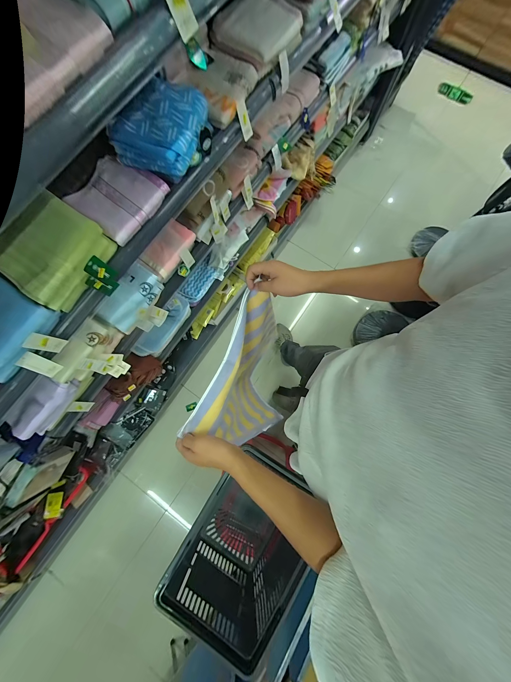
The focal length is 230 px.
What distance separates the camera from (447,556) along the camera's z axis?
15.4 centimetres

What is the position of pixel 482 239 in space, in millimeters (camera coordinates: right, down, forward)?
(289, -129, 288)

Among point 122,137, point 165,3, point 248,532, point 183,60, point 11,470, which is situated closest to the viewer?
point 165,3

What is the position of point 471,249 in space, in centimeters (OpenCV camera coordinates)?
(28.4, -12.0, 29.7)

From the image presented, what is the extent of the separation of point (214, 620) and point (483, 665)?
85.6 cm

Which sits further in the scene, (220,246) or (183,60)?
(220,246)

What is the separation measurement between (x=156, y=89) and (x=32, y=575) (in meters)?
2.138

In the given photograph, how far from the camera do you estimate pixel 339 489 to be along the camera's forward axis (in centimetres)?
27.8

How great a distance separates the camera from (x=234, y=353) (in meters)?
0.463

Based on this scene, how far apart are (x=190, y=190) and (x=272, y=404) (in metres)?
1.252

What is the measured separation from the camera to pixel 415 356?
0.858 ft

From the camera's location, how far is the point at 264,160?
882 mm

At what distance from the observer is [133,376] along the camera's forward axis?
3.043ft

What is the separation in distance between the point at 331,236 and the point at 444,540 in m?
1.877

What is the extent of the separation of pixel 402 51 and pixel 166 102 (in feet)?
6.189

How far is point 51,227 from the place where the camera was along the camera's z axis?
0.437 m

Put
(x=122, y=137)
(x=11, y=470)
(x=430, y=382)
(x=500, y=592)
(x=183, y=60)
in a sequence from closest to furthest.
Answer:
1. (x=500, y=592)
2. (x=430, y=382)
3. (x=122, y=137)
4. (x=183, y=60)
5. (x=11, y=470)

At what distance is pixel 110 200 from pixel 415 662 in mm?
800

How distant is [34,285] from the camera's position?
1.421 feet

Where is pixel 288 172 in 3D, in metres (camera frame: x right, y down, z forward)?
(0.177, -0.893, 1.197)

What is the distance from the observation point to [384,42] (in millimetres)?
1189

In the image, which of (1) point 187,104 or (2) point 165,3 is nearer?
(2) point 165,3

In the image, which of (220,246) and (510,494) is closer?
(510,494)
